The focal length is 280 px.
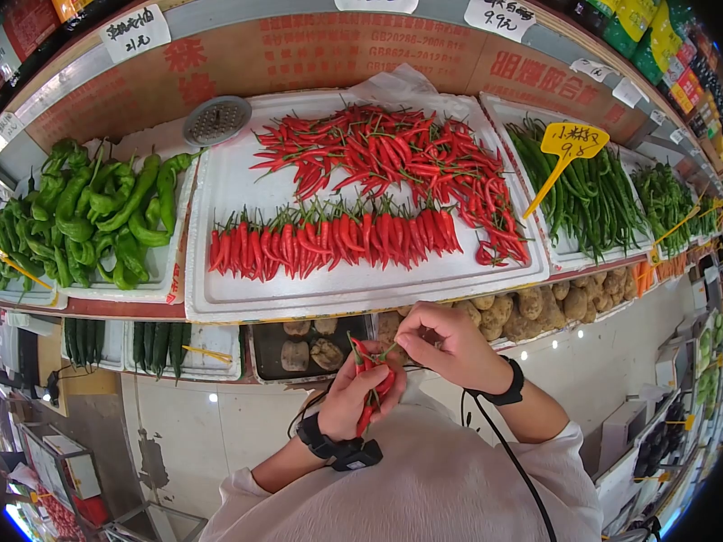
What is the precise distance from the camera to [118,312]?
0.36 metres

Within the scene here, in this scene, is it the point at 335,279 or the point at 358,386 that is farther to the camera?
the point at 335,279

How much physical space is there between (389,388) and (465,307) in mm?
395

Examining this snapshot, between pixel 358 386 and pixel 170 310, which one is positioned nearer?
pixel 358 386

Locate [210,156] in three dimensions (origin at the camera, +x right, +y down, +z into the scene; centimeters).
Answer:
(-27.2, -20.6, 41.8)

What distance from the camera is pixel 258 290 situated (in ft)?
1.27

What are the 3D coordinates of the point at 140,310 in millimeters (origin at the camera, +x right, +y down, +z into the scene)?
(-391, 77, 374)

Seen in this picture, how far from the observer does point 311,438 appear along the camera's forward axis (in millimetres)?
287

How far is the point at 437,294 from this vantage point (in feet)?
1.25

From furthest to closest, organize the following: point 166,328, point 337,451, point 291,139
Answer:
point 166,328 → point 291,139 → point 337,451

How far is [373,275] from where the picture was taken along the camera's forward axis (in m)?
0.41

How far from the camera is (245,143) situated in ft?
1.49

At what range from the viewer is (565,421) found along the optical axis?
0.882 ft

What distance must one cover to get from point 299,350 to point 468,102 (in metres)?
0.75

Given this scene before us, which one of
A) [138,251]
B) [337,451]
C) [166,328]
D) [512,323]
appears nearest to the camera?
[337,451]

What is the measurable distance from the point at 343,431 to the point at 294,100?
1.905 ft

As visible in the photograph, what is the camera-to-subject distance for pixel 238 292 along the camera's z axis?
38.3 centimetres

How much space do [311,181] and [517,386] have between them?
42.6cm

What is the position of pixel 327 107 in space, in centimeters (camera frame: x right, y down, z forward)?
(-6.7, -33.8, 50.1)

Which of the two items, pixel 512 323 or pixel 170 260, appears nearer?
pixel 170 260

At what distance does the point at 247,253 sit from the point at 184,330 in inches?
19.82

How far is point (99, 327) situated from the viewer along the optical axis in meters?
0.60

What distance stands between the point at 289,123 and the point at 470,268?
408mm
